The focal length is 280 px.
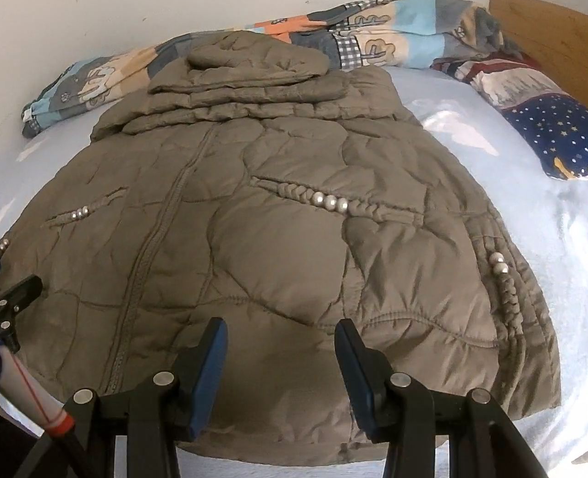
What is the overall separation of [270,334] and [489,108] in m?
0.677

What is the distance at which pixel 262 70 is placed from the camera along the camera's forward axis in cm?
33.3

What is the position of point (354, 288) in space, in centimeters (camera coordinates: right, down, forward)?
(3.4, 2.7, 15.4)

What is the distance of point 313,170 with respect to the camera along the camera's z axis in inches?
9.02

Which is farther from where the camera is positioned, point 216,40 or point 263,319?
point 216,40

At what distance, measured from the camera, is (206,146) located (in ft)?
0.915

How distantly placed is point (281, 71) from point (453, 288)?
333 millimetres

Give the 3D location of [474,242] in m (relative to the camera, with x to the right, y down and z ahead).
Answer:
(0.125, 0.001, 0.166)

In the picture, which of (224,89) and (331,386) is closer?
(331,386)

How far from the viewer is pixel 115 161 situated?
285 millimetres

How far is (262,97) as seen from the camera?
32.2 centimetres

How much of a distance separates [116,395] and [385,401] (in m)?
0.079

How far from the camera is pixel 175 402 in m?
0.063

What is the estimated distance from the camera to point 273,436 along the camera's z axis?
109 mm

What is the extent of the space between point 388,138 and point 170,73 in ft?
1.153

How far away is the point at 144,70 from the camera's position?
65.1 centimetres

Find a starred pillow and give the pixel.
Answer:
(560, 131)

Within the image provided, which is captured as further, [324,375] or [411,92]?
[411,92]
